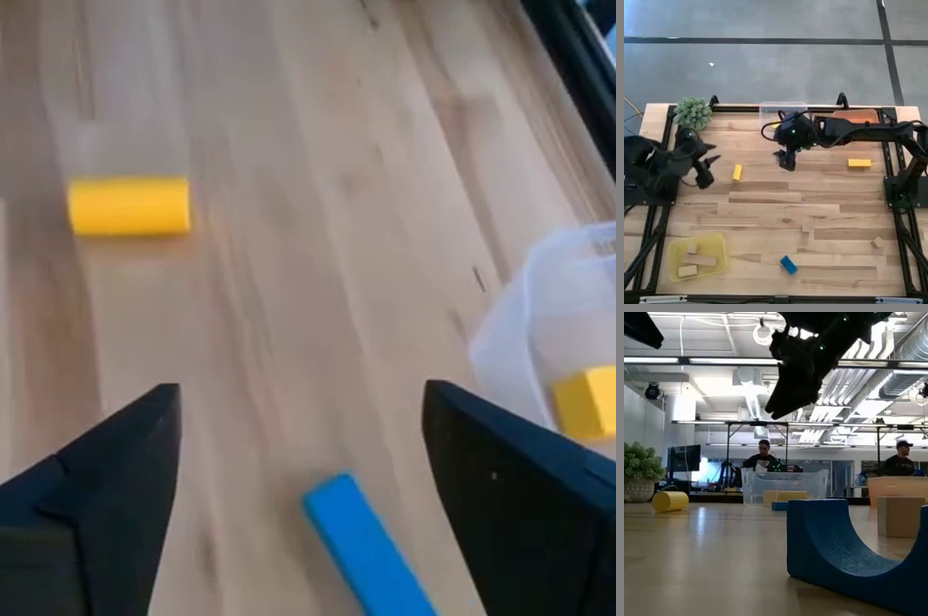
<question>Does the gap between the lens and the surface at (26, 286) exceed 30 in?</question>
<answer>No.</answer>
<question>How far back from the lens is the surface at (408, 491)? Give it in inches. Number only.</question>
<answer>10.8</answer>
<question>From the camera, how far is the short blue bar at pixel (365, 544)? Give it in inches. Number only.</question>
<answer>9.7</answer>
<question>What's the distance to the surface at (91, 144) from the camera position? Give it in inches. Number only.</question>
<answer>12.8</answer>
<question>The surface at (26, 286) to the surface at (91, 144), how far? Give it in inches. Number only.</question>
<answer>3.9</answer>
